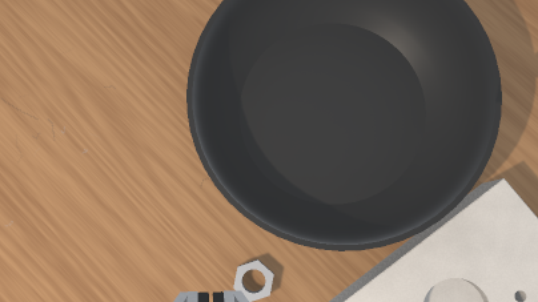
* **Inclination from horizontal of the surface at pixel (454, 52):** 62°
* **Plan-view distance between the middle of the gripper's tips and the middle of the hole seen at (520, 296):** 13.1cm
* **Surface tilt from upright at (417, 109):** 90°
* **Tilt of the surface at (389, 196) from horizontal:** 39°
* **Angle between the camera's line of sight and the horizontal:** 81°
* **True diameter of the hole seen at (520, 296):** 0.5cm
